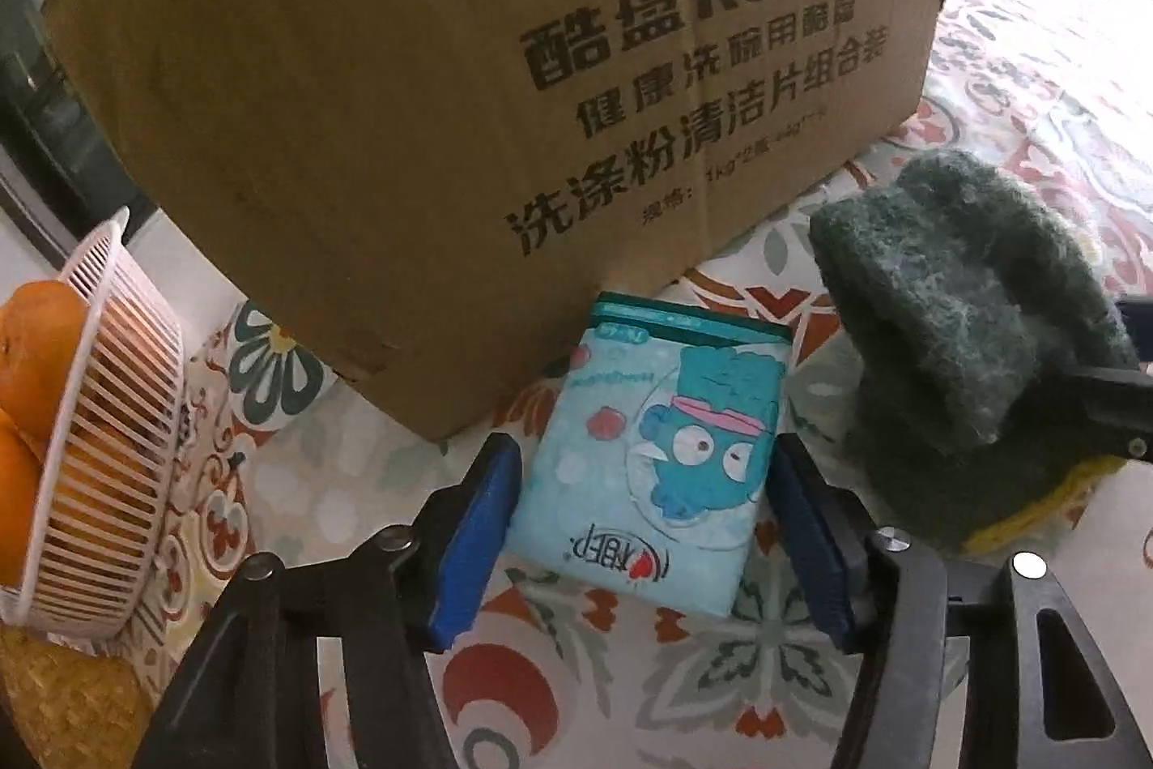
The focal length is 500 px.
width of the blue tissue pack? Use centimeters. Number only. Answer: 5.0
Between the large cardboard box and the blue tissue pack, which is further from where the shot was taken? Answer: blue tissue pack
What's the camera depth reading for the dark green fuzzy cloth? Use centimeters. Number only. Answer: 9.3
